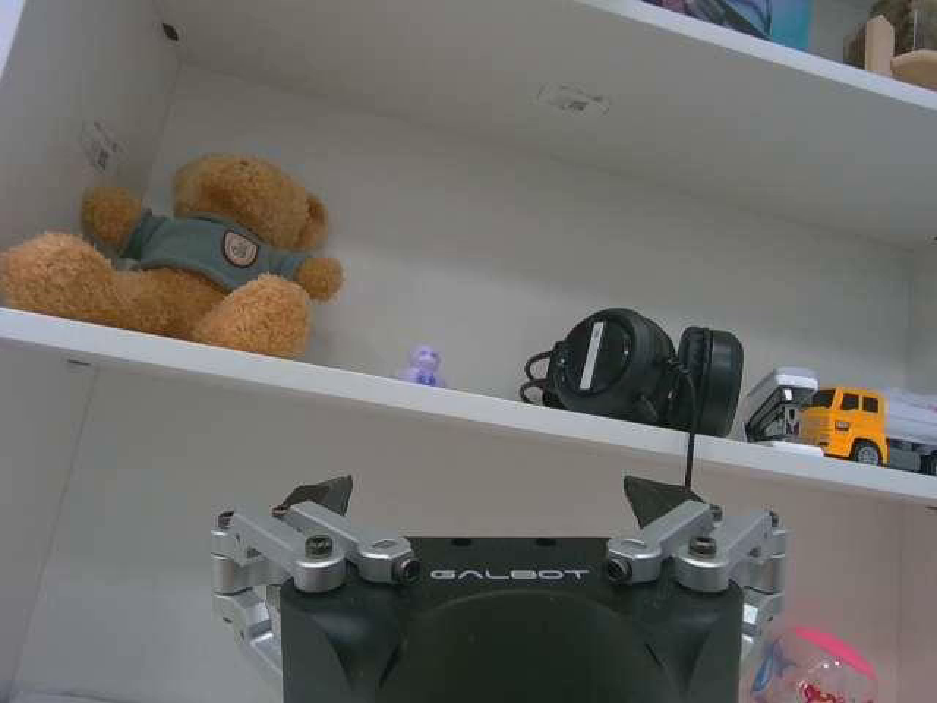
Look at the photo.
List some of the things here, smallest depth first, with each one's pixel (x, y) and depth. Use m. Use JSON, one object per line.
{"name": "black headphones", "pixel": [620, 363], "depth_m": 0.455}
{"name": "small purple toy figurine", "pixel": [425, 361], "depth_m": 0.477}
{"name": "brown teddy bear", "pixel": [234, 267], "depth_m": 0.492}
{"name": "yellow toy truck", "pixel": [898, 429], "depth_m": 0.593}
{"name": "clear plastic jar", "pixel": [804, 665], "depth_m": 0.610}
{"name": "wooden object", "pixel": [879, 32], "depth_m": 0.610}

